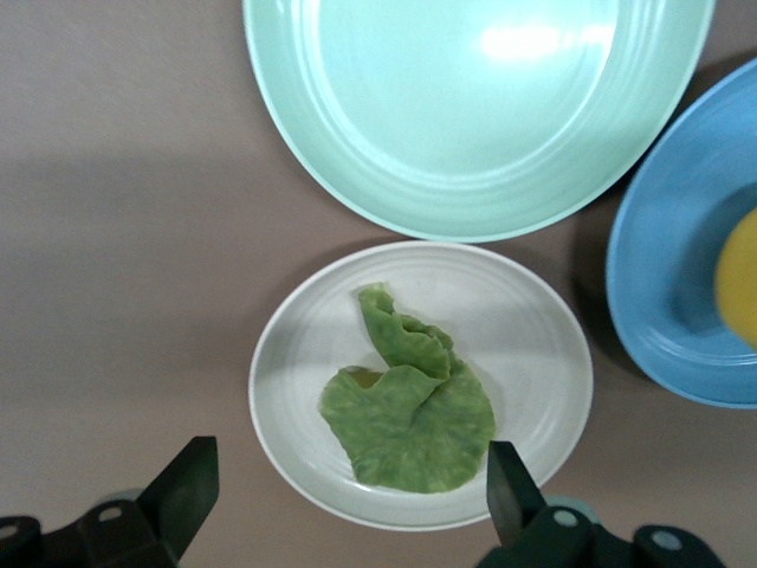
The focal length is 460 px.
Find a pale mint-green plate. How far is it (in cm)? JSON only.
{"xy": [464, 121], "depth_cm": 22.6}
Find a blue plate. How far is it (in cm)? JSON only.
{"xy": [692, 189], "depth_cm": 23.7}
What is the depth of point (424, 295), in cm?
26.2
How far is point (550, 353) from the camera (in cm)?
26.9
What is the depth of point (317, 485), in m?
0.298
